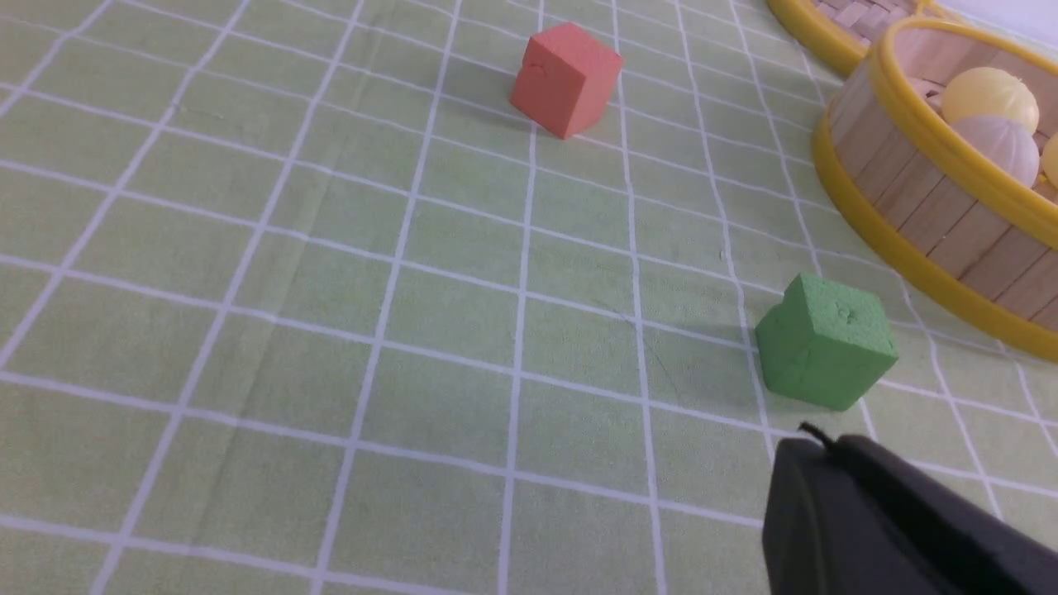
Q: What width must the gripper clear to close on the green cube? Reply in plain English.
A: That'd be about 5.2 cm.
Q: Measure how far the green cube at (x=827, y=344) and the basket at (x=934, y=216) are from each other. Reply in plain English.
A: Looks like 13.5 cm.
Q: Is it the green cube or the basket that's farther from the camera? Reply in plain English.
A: The basket is deeper.
